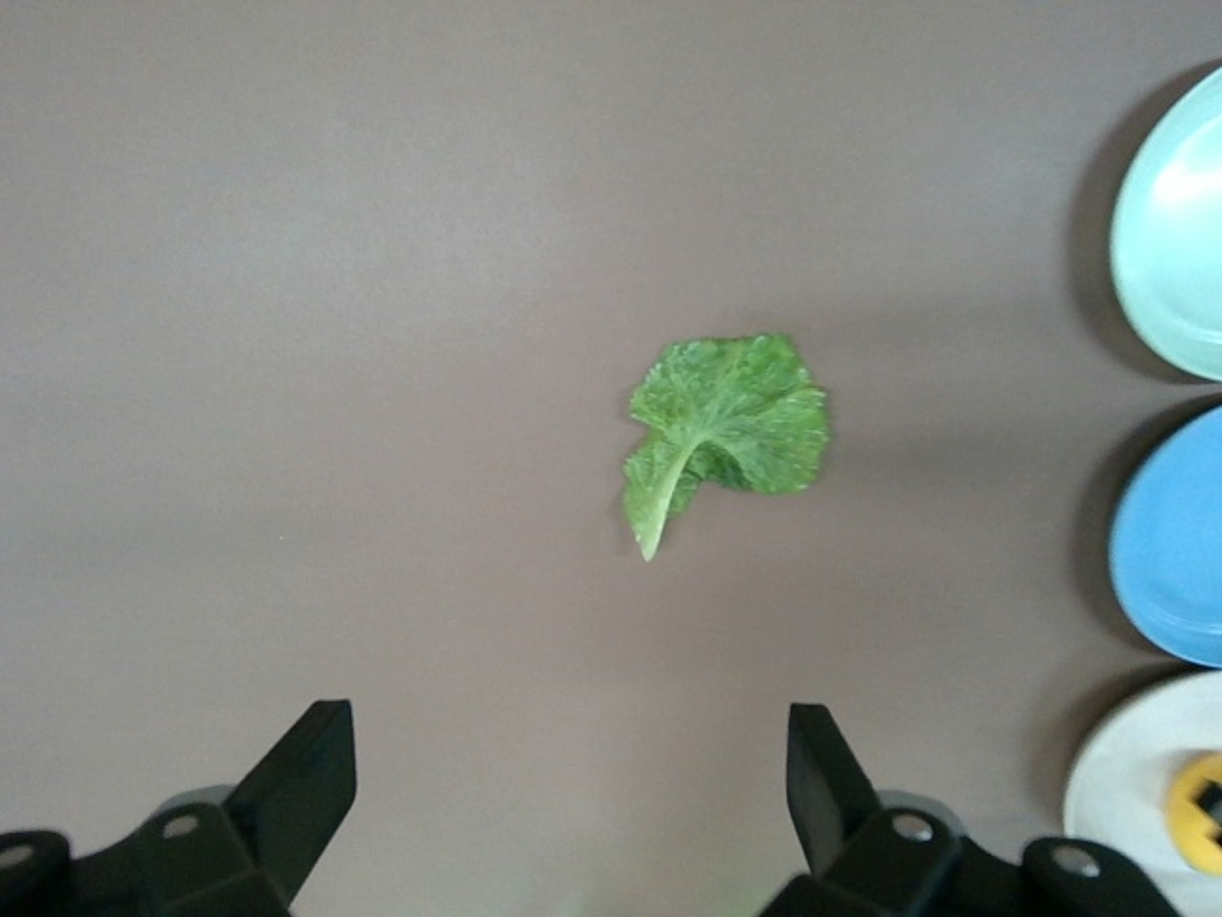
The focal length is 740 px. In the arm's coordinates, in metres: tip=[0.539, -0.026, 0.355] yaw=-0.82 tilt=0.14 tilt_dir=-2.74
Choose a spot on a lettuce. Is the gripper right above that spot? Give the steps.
Lettuce: at (732, 405)
Spot straight below the gripper: (627, 440)
Gap right in the image ≈ 0.072 m
Gap up in the image ≈ 0.026 m
Image right, in the arm's axes = (cos(yaw), sin(yaw)) = (cos(-0.82), sin(-0.82)) = (0.682, -0.731)
Image up, in the arm's axes = (-sin(yaw), cos(yaw)) = (0.731, 0.682)
Move = gap right * image right + gap up * image up = 0.072 * (0.682, -0.731) + 0.026 * (0.731, 0.682) = (0.068, -0.035) m
Goal = tip + move = (0.539, -0.026) + (0.068, -0.035) = (0.607, -0.061) m
Distance to move = sqrt(0.068^2 + (-0.035)^2) = 0.076 m
Lined up (within 0.02 m)? 0.076 >= 0.02, so no
